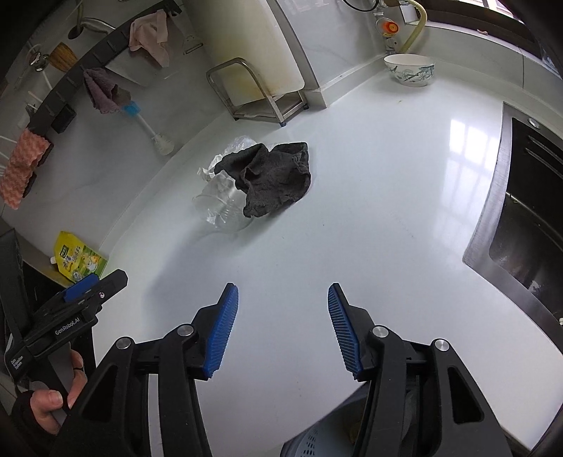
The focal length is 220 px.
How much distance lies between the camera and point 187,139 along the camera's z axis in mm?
479

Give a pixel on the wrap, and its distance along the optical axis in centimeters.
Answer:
(238, 144), 32.8 centimeters

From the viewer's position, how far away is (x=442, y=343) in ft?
0.20

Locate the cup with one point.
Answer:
(225,211)

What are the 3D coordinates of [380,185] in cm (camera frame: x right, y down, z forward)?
(11.3, -6.3, 22.7)

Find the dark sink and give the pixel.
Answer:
[528, 218]

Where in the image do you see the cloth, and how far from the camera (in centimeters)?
(274, 179), 26.8 centimeters

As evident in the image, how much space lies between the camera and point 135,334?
0.27 metres

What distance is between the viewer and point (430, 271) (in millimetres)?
159

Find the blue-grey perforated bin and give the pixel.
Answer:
[317, 443]

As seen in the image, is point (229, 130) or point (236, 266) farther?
point (229, 130)

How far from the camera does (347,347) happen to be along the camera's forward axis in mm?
77

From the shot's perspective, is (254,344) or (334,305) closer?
(334,305)

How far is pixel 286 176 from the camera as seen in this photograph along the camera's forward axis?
0.887 ft

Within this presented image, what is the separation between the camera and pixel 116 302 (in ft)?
1.11

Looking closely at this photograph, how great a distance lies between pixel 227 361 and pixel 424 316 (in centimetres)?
19.3

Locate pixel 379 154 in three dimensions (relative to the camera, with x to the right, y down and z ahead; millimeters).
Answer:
(129, -113, 250)

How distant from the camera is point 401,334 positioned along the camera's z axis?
0.14 metres

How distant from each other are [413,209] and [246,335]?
0.707ft

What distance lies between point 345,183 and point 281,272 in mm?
130

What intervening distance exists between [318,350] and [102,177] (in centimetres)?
58.1

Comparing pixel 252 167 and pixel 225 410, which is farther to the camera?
pixel 252 167
